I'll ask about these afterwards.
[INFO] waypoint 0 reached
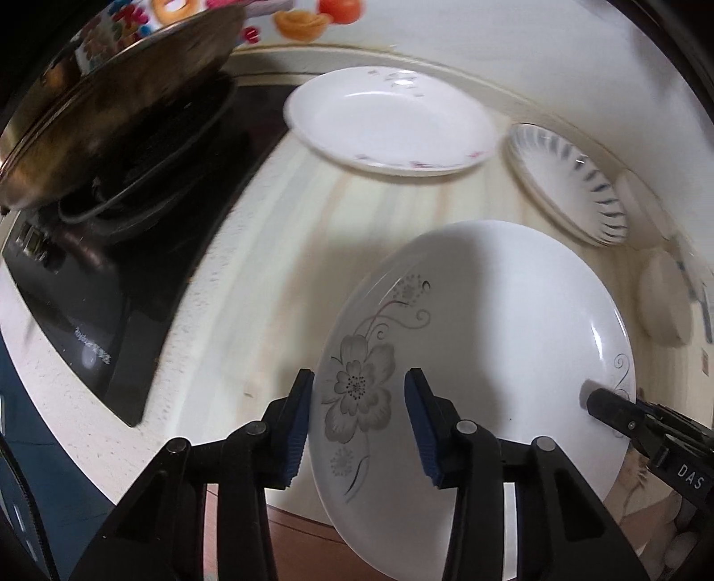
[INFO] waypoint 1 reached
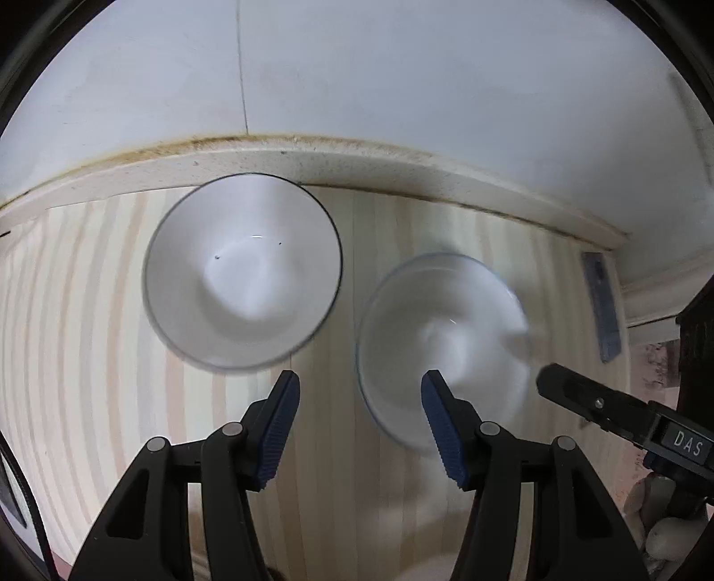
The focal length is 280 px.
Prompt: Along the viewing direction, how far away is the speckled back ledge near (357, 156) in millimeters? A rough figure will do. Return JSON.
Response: {"result_mm": 183}

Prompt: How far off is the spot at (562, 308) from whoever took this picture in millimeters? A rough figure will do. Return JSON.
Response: {"result_mm": 251}

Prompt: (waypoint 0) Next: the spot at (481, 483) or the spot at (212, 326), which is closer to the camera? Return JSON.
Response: {"result": "spot at (481, 483)"}

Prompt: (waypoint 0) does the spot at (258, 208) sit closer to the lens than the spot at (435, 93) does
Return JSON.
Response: {"result": true}

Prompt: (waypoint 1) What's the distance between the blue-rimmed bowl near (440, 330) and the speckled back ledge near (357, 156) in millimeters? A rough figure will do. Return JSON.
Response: {"result_mm": 144}

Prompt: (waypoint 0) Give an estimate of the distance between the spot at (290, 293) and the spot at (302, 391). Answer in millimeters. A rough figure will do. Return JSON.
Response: {"result_mm": 103}

